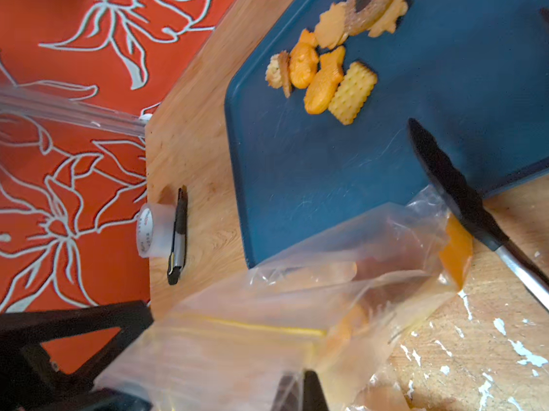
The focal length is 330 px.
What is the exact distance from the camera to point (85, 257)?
696 mm

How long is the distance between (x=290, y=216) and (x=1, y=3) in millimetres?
550

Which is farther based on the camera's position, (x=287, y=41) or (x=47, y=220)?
(x=47, y=220)

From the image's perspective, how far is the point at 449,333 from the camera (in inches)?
9.03

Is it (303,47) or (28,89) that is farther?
(28,89)

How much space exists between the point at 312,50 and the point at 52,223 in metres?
0.61

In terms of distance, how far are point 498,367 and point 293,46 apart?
1.156 feet

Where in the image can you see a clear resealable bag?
(274,324)

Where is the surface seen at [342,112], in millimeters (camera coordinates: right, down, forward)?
(65, -83, 306)

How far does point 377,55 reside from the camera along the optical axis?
0.29 m

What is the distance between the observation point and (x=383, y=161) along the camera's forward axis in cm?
27.7

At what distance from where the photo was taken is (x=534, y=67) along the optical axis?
0.20m

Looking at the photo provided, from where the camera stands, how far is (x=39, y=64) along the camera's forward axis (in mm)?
647

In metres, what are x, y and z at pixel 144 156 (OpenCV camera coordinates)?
(-0.311, -0.111, 0.831)

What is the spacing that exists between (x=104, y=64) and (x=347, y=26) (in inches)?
21.51

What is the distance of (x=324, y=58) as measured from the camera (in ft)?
1.08

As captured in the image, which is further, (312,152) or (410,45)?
(312,152)

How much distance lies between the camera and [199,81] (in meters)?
0.59
